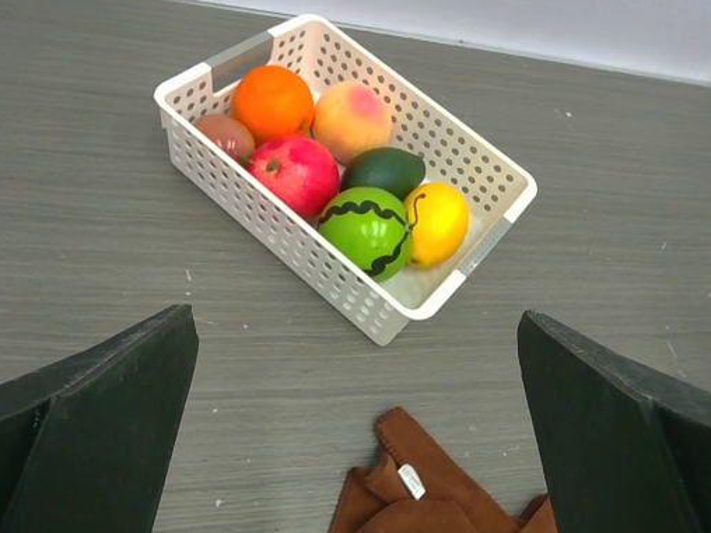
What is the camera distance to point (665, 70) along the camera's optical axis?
0.838 meters

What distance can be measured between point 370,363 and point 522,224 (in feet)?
0.806

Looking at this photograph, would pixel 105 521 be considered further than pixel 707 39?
No

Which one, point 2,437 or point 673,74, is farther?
point 673,74

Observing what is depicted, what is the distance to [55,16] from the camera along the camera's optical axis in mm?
583

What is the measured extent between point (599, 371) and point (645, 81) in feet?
2.807

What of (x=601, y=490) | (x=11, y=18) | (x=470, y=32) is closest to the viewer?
(x=601, y=490)

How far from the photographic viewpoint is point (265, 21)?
2.172ft

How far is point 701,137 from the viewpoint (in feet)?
2.499

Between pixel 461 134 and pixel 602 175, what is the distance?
0.818 ft

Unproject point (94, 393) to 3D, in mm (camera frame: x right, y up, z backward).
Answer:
(-44, -22, -94)

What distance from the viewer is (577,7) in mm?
729

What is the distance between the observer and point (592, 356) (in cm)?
10.6

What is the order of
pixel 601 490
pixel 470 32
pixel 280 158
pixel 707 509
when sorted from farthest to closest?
pixel 470 32
pixel 280 158
pixel 601 490
pixel 707 509

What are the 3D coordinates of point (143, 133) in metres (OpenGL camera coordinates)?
(-0.206, 0.129, -0.531)

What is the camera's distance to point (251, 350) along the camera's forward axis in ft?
1.468

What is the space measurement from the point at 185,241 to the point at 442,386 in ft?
0.844

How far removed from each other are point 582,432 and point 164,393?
9.0cm

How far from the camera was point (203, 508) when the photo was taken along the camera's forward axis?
15.06 inches

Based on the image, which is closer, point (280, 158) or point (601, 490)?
point (601, 490)

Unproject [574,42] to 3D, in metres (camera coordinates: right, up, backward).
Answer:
(0.317, 0.324, -0.776)

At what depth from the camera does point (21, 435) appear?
0.074m

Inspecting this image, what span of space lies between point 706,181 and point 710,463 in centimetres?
78.3
